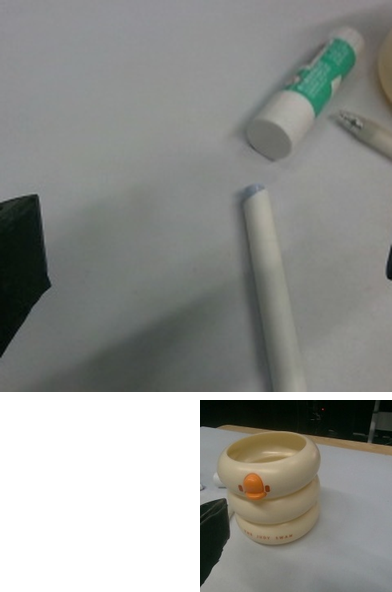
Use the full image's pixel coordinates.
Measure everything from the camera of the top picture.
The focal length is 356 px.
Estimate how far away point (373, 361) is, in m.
0.147
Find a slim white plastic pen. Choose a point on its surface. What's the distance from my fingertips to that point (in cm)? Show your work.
Where the fingertips would meet: at (213, 220), depth: about 11.4 cm
Slim white plastic pen: at (271, 286), depth: about 15.6 cm
Ahead = object depth - fingertip depth = 15.6 - 11.4 = 4.2 cm
Right of the fingertips: about 2.9 cm
Down from the fingertips: about 3.2 cm
Straight-line distance = sqrt(ahead^2 + right^2 + down^2) = sqrt(4.2^2 + 2.9^2 + 3.2^2) = 6.0 cm
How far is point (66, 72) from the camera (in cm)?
20.4
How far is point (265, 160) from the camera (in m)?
0.189
